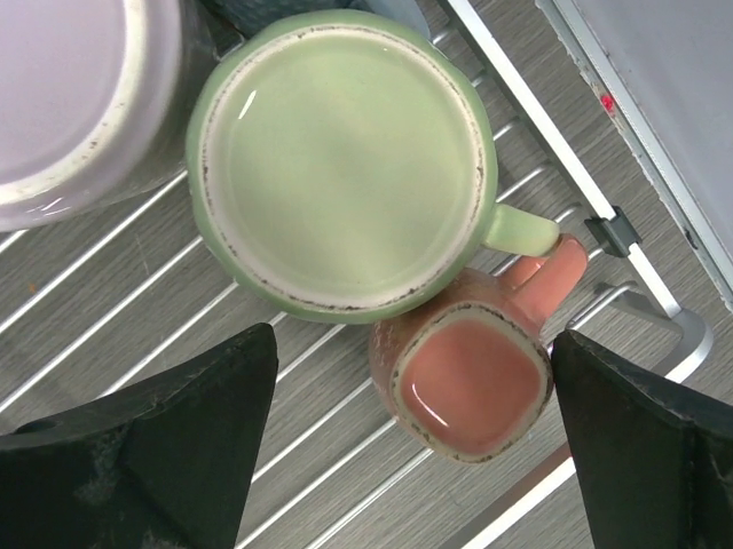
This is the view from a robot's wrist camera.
Rotate this picture by 180°. Which side is the smaller reddish-pink ceramic mug seen at 459,360 on relative to the pale green glazed ceramic mug seen at 341,149, right or left?
left
Would the test x > width / 2 evaluate to true for the dish rack seen at 32,363?
no
Rotate the picture so its left edge becomes the top. Is the pale green glazed ceramic mug seen at 341,149 now above or below the smaller reddish-pink ceramic mug seen at 459,360?
above
Does a band rising from the image's bottom edge touch the smaller reddish-pink ceramic mug seen at 459,360 before it touches the pale green glazed ceramic mug seen at 341,149?
yes
